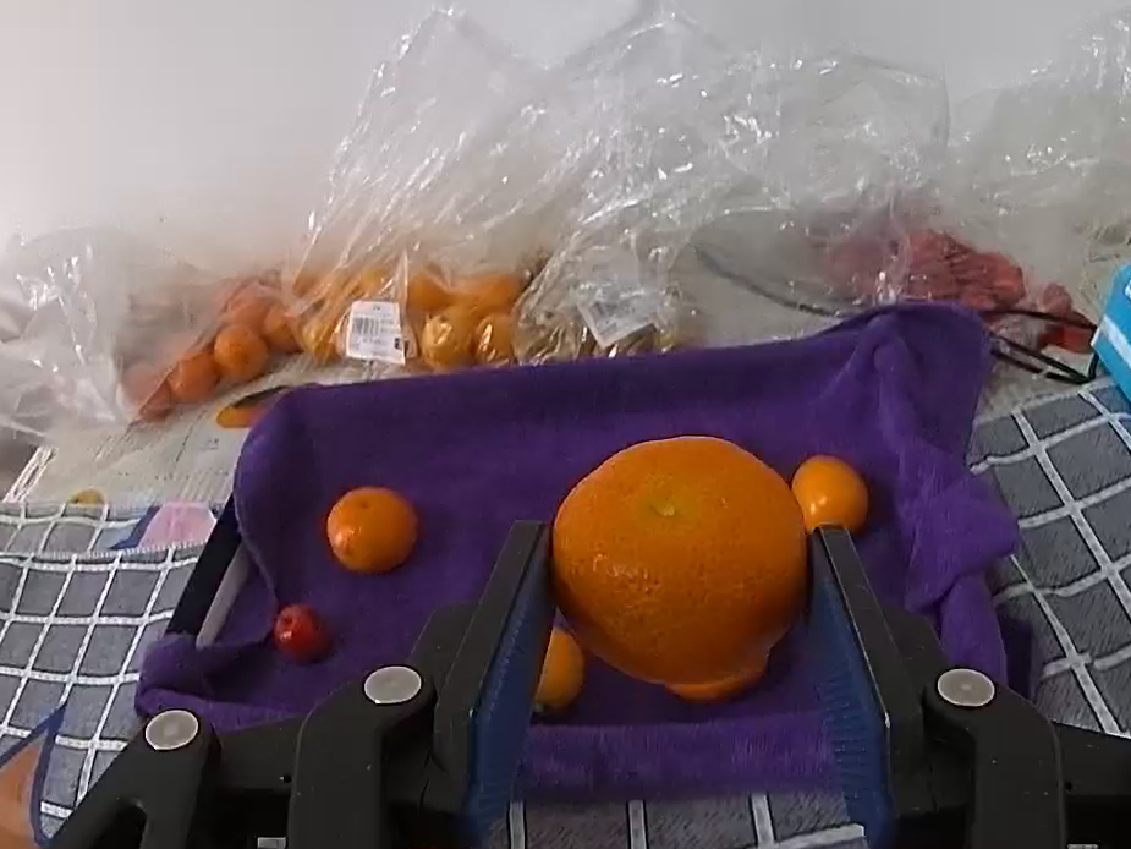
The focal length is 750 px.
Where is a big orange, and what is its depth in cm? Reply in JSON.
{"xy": [681, 557], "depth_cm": 10.1}
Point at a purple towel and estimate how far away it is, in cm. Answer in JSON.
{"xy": [618, 420], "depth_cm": 37.9}
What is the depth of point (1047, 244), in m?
0.434
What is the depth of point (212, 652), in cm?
25.5
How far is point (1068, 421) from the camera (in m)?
0.331
